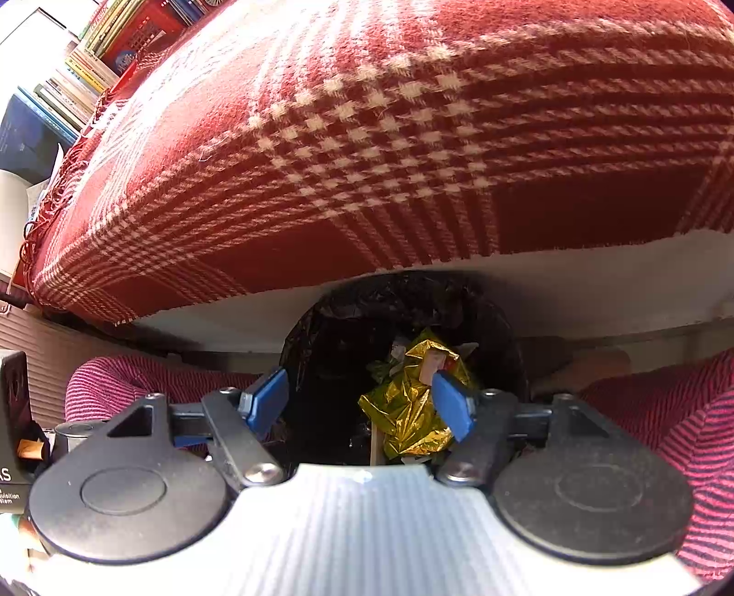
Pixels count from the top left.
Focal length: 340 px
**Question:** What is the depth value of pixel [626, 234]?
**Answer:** 15.0 cm

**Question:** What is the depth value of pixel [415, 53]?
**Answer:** 9.3 cm

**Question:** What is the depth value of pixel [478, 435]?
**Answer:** 7.1 cm

